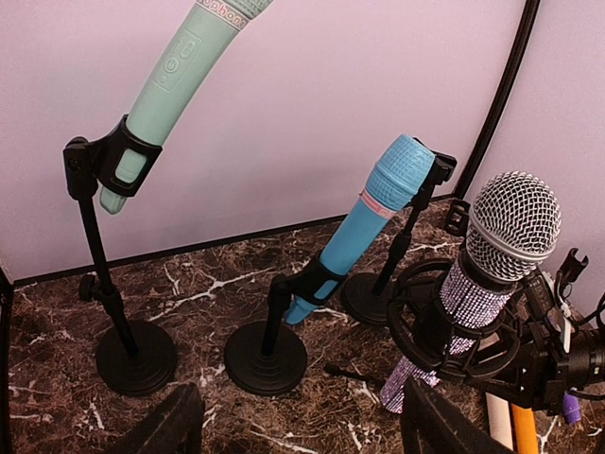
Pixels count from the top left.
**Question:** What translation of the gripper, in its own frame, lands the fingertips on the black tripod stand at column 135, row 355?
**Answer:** 20.6 centimeters left, 20.7 centimeters down, 19.9 centimeters forward.

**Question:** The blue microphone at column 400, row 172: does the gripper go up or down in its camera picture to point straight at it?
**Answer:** Up.

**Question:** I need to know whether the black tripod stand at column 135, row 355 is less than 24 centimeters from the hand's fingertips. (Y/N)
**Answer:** N.

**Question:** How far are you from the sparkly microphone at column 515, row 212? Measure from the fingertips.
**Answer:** Approximately 12.4 centimeters.

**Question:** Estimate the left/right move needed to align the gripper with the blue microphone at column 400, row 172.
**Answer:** 8.3 centimeters right.

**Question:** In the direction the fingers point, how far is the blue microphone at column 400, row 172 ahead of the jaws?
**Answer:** Approximately 18.9 centimeters.

